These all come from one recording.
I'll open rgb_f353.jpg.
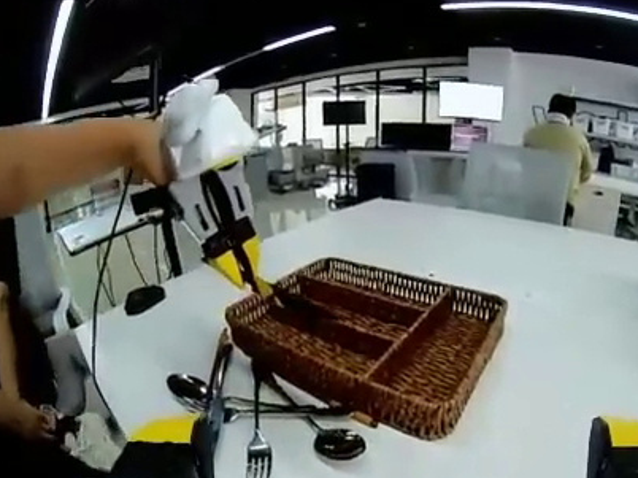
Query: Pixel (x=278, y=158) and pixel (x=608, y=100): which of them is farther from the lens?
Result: pixel (x=278, y=158)
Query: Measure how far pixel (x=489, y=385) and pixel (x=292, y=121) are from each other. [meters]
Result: 6.691
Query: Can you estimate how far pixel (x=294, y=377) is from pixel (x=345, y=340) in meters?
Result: 0.090
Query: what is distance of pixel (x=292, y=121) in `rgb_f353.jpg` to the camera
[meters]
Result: 6.486
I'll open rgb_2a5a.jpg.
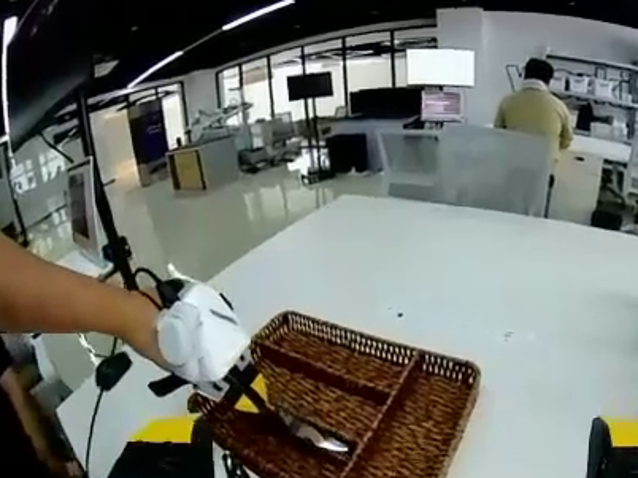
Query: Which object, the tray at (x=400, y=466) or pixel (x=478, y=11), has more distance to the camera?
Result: pixel (x=478, y=11)
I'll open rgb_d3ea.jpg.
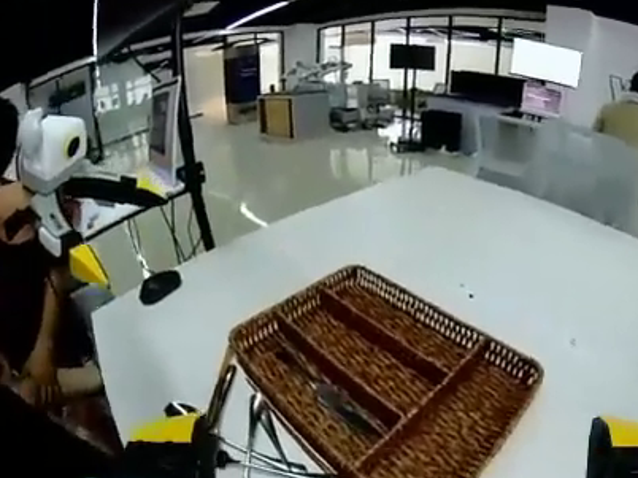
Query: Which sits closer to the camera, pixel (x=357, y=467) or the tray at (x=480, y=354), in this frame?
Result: pixel (x=357, y=467)
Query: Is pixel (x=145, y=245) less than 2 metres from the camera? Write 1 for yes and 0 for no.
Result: 0
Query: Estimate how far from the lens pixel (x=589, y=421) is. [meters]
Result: 0.283
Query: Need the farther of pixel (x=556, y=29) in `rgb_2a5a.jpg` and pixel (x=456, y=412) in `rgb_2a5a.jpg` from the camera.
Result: pixel (x=556, y=29) in `rgb_2a5a.jpg`
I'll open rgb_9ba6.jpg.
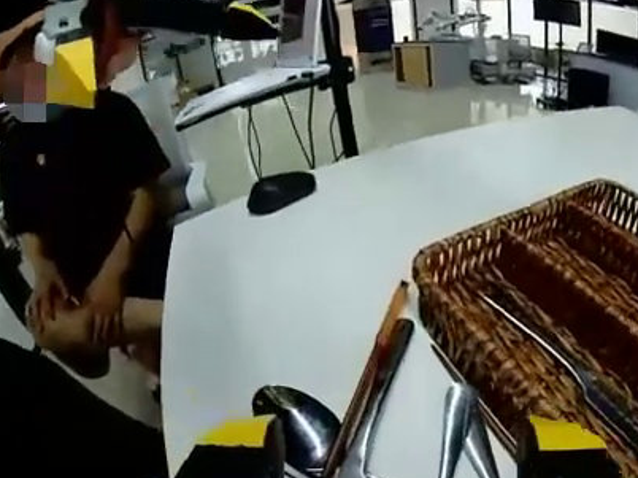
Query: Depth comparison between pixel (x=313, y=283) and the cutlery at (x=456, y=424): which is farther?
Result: pixel (x=313, y=283)
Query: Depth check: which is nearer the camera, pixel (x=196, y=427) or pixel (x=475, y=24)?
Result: pixel (x=196, y=427)
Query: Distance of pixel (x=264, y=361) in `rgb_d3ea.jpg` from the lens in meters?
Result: 0.455
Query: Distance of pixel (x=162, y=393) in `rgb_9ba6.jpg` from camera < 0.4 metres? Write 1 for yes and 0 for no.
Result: 1
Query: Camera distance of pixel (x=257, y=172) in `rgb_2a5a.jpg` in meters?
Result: 5.847
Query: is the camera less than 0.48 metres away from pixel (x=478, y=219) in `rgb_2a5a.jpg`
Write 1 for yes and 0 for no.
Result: 0
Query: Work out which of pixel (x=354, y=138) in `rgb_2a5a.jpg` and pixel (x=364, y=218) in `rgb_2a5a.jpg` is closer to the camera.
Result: pixel (x=364, y=218) in `rgb_2a5a.jpg`
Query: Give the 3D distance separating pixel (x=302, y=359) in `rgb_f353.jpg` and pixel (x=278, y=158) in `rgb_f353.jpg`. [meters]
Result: 5.939
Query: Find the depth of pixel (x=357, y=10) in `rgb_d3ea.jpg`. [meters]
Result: 5.505
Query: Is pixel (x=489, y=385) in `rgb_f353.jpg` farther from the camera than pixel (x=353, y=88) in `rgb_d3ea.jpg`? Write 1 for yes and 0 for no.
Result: 0
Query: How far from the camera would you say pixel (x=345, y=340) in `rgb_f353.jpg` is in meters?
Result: 0.439
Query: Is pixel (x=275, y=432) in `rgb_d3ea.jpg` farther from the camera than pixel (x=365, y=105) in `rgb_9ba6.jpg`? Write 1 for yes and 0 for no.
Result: 0
